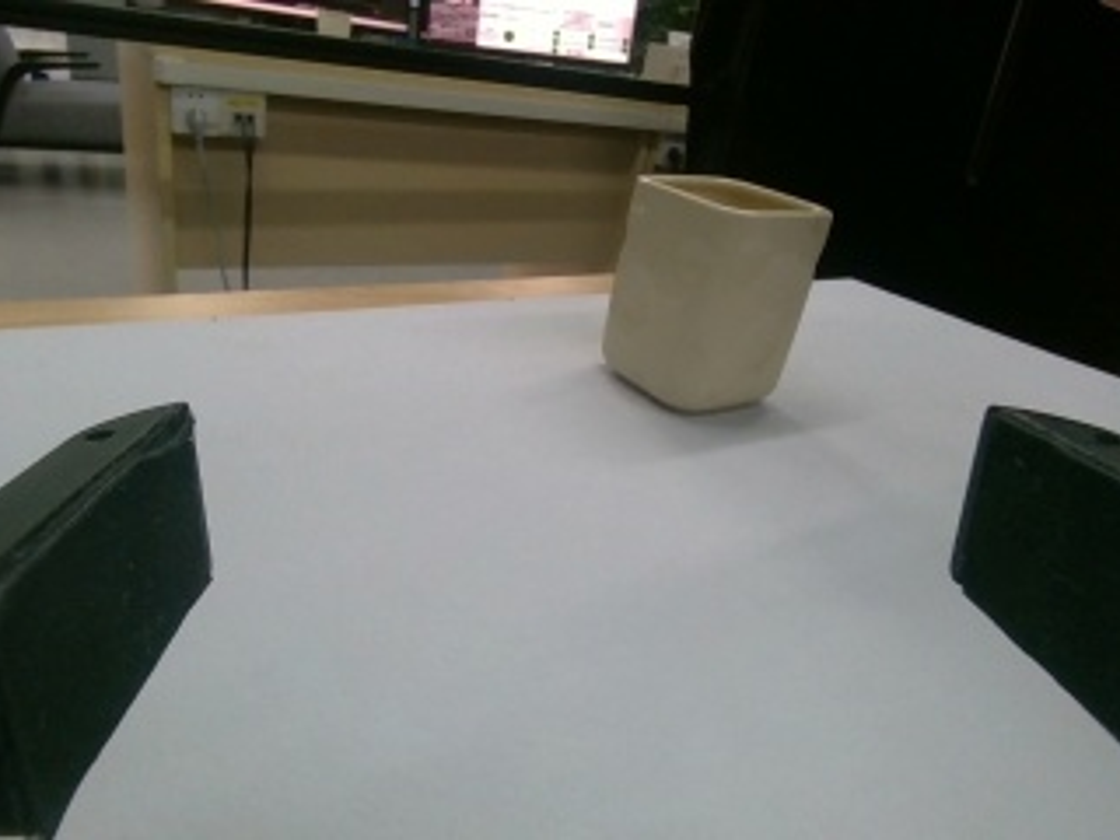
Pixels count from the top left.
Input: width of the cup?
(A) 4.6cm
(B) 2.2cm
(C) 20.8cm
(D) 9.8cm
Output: D
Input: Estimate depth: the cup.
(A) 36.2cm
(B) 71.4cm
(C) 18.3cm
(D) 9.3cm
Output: A
